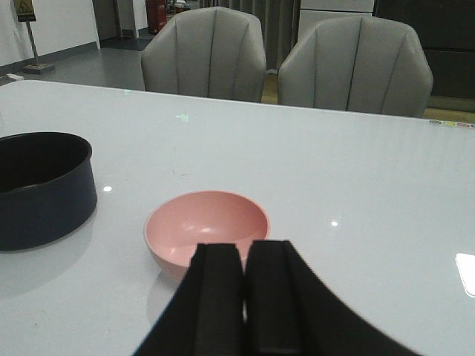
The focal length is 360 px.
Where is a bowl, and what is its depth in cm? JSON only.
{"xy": [208, 216], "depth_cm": 44.8}
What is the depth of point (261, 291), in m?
0.10
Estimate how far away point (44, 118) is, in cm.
83.0
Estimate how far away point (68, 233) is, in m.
0.47
